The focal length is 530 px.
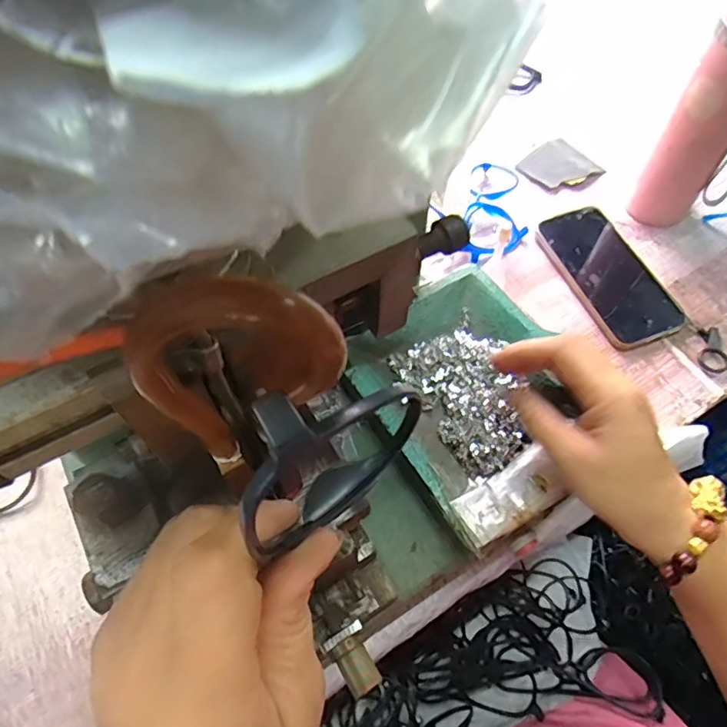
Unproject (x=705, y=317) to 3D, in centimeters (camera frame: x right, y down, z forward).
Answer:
(32.3, -4.4, 50.4)

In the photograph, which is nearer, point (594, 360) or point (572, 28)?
point (594, 360)

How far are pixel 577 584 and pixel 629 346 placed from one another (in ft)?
0.83

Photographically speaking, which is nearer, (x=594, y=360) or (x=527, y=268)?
(x=594, y=360)

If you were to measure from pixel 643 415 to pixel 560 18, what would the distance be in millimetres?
1113

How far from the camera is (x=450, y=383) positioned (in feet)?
1.32

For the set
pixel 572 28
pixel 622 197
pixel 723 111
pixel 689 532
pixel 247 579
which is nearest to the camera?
pixel 247 579

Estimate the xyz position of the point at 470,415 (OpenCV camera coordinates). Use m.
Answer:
(0.078, 0.038, 0.386)

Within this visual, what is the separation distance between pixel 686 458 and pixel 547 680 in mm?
239

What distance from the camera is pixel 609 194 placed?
1.893 feet

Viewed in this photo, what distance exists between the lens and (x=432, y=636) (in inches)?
20.59

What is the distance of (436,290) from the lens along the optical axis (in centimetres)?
43.4

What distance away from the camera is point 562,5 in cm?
107.6

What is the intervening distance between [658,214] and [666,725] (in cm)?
47.2

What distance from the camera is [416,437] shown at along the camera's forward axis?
1.204 ft

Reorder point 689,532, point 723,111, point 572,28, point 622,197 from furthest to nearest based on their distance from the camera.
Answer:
point 572,28 → point 622,197 → point 723,111 → point 689,532

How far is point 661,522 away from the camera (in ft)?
0.95

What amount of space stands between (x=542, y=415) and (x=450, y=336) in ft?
0.39

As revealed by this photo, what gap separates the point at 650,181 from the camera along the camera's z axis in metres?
0.54

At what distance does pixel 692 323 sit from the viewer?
0.50m

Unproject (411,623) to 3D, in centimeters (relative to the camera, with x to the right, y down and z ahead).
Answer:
(3.4, 18.4, 37.8)

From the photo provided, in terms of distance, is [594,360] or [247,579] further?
[594,360]

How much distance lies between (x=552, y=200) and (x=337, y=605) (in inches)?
18.72
